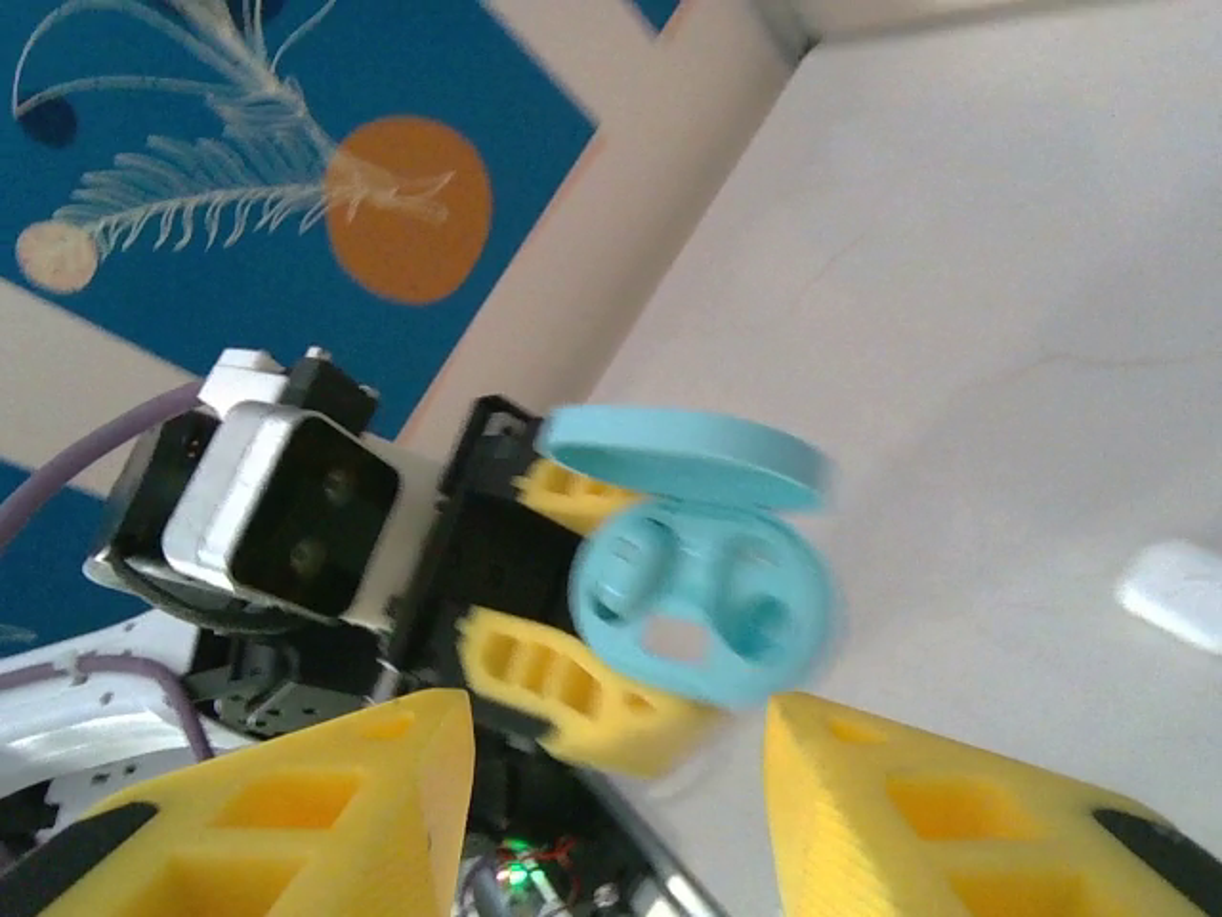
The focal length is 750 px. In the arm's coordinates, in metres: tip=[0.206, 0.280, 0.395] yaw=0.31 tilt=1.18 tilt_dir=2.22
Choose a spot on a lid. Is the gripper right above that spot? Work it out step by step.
Lid: pixel (701, 457)
Where the gripper would land: (1140, 906)
Gap right in the image ~ 0.003 m
Gap up in the image ~ 0.049 m
Image right, in the arm's axes = (cos(yaw), sin(yaw)) = (cos(0.31), sin(0.31)) = (0.952, 0.305)
Image up, in the arm's axes = (-sin(yaw), cos(yaw)) = (-0.305, 0.952)
Move = gap right * image right + gap up * image up = 0.003 * (0.952, 0.305) + 0.049 * (-0.305, 0.952) = (-0.012, 0.048) m
Goal = tip + move = (0.206, 0.280) + (-0.012, 0.048) = (0.194, 0.328) m
Distance to move = sqrt((-0.012)**2 + 0.048**2) = 0.049 m
Lined up (within 0.02 m)? 0.049 >= 0.02, so no
